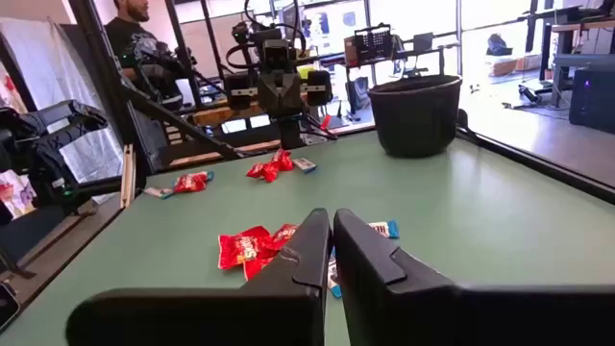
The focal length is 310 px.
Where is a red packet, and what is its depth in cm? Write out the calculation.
Position in the image: (244, 246)
Edges: (220, 253), (270, 240)
Size in pixels = sqrt((270 - 220)^2 + (253 - 240)^2) = 52 px
Physical size: about 6.6 cm
Distance = focal length * physical size / size in pixels = 310 * 6.6 / 52 = 39.3 cm
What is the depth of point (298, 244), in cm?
7.7
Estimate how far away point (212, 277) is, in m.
0.380
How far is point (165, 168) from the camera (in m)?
0.808
